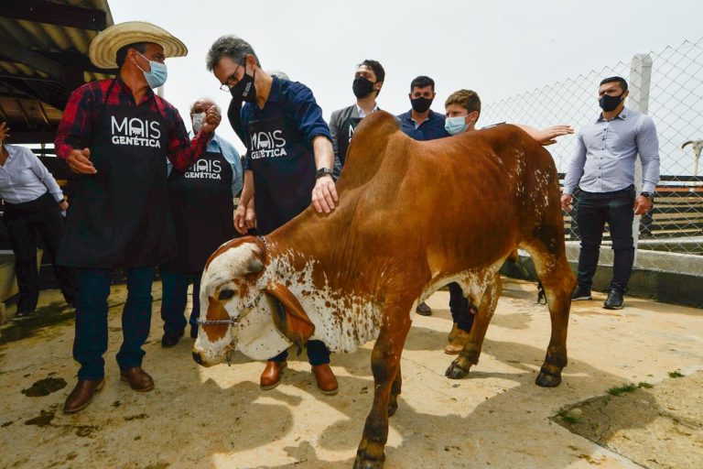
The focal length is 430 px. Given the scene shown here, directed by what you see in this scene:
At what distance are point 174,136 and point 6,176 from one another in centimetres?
311

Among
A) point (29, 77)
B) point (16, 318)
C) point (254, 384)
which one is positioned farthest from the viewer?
point (29, 77)

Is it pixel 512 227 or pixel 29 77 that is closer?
pixel 512 227

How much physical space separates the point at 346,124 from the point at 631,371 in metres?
3.11

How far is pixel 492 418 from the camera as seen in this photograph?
7.85ft

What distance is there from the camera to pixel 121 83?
281cm

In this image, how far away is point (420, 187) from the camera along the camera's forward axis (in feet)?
7.18

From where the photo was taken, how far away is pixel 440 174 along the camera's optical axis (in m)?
2.31

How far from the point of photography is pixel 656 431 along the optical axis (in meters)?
2.20

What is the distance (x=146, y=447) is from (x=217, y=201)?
2.18 metres

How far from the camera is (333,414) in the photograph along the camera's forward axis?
8.18 ft

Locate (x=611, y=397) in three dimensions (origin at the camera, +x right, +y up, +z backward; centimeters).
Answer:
(158, -99, -260)

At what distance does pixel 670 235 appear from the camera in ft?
27.8

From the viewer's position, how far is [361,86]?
4.10 metres

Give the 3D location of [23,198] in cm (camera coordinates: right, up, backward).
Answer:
(-383, 42, -498)

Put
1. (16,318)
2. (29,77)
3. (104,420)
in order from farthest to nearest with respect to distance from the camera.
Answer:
(29,77)
(16,318)
(104,420)

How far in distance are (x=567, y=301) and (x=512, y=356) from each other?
0.68m

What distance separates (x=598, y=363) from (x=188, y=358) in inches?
125

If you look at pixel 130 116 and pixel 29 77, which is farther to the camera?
pixel 29 77

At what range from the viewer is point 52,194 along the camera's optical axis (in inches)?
206

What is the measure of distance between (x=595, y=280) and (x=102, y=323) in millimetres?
5569

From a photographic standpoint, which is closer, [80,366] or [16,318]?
[80,366]

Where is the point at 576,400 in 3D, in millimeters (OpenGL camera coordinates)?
(1353, -1000, -2566)
